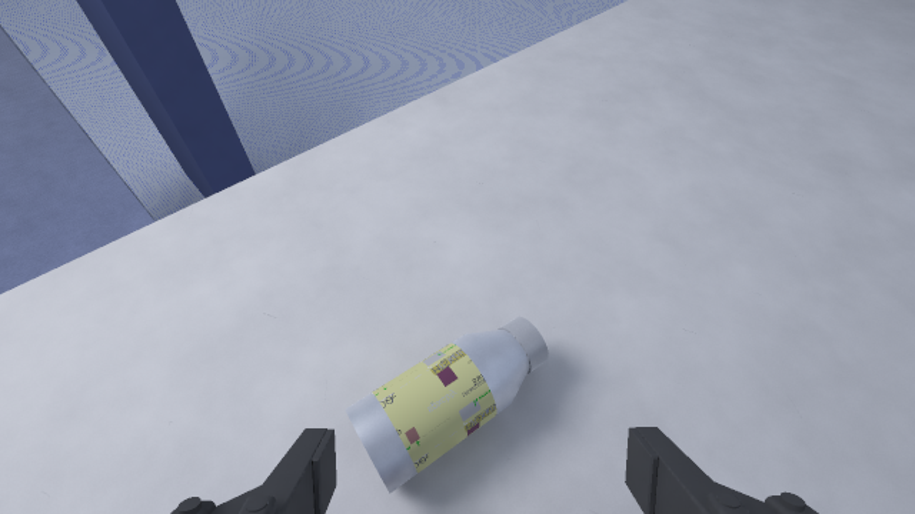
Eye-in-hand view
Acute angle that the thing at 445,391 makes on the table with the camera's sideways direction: 35 deg
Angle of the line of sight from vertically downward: 38 deg
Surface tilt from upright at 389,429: 79 deg
